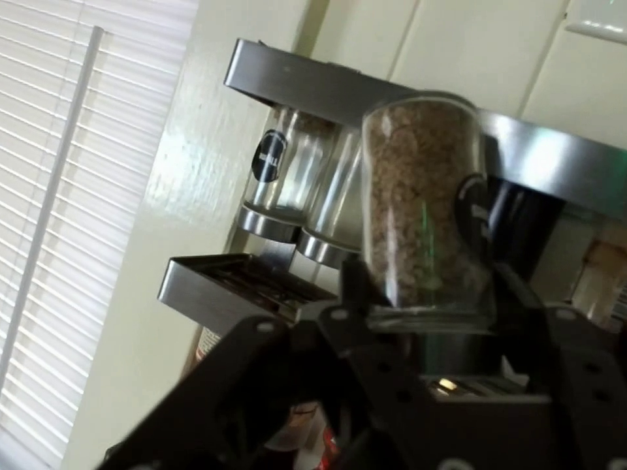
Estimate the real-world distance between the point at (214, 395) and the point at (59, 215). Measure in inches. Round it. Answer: 22 inches
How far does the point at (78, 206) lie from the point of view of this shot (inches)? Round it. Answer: 22 inches
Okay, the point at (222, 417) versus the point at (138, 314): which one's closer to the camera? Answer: the point at (222, 417)
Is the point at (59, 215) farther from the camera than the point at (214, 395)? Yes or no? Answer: yes
